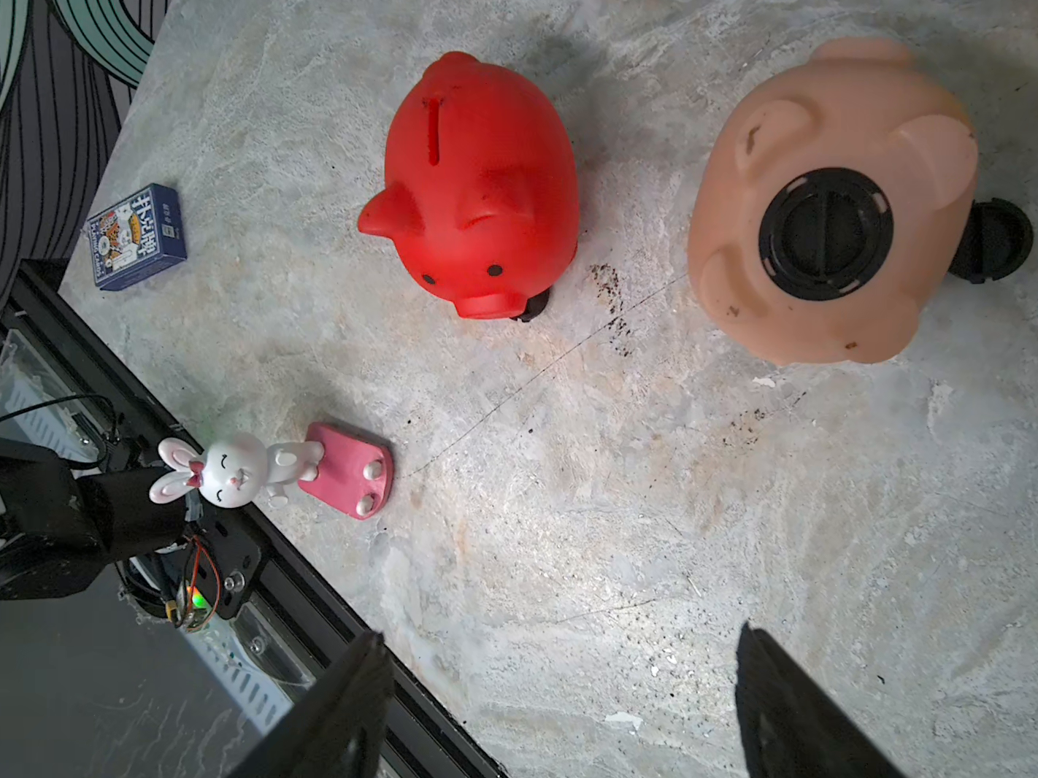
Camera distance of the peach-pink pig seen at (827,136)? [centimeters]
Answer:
Maybe 17.3 centimeters.
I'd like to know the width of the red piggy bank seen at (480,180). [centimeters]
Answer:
That'd be about 11.0 centimeters.
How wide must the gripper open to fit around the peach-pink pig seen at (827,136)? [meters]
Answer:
0.096 meters
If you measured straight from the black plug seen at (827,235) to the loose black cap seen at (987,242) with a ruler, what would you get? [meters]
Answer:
It's about 0.123 meters.
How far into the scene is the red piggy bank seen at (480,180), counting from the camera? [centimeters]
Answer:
Approximately 22.4 centimeters.
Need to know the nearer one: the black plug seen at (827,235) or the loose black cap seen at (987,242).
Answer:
The black plug is nearer.
